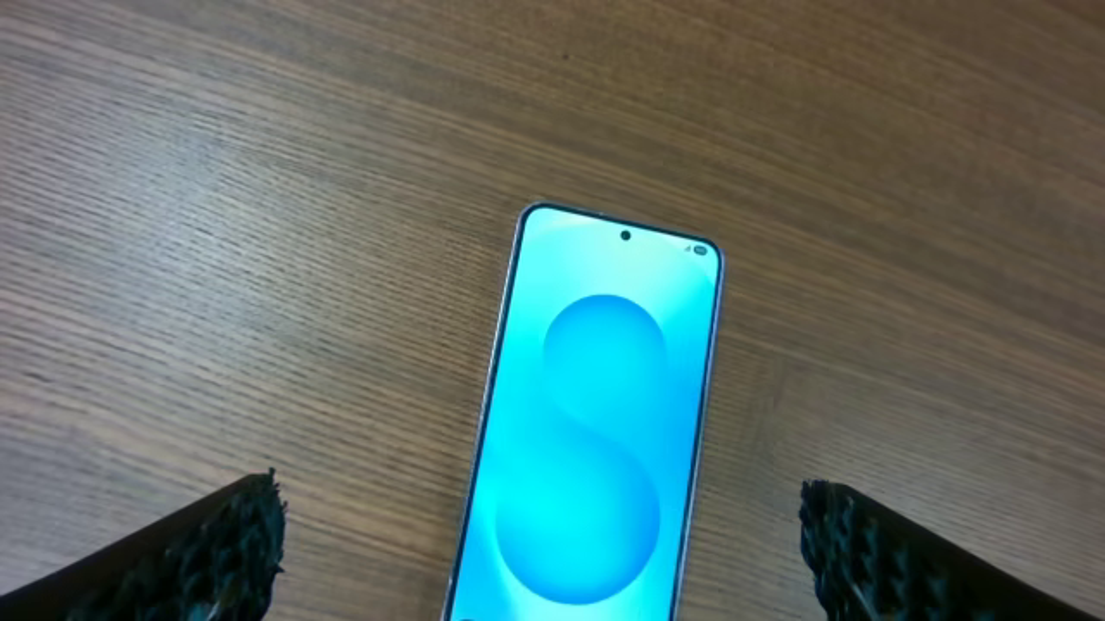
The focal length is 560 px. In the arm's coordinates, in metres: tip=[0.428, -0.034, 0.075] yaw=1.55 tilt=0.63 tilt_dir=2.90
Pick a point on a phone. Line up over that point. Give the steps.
Phone: pixel (594, 430)
Spot straight below the gripper: (508, 460)
Error right in the image ≈ 0.027 m
Error up in the image ≈ 0.010 m
Image right, in the arm's axes = (cos(yaw), sin(yaw)) = (cos(1.55), sin(1.55)) = (0.021, 1.000)
Image up, in the arm's axes = (-sin(yaw), cos(yaw)) = (-1.000, 0.021)
Move = error right × image right + error up × image up = 0.027 × (0.021, 1.000) + 0.010 × (-1.000, 0.021) = (-0.009, 0.027) m
Target = tip + move = (0.428, -0.034) + (-0.009, 0.027) = (0.419, -0.007) m
Distance to move = √((-0.009)² + 0.027²) = 0.028 m
Lined up already (within 0.02 m)? 0.028 ≥ 0.02, so no
